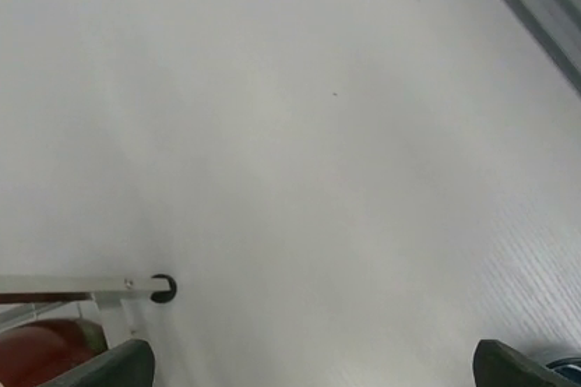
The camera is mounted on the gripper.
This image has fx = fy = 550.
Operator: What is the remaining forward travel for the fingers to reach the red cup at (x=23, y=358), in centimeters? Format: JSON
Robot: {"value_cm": 9.6}
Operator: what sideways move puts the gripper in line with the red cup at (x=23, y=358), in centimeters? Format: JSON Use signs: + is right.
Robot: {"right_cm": -18.2}
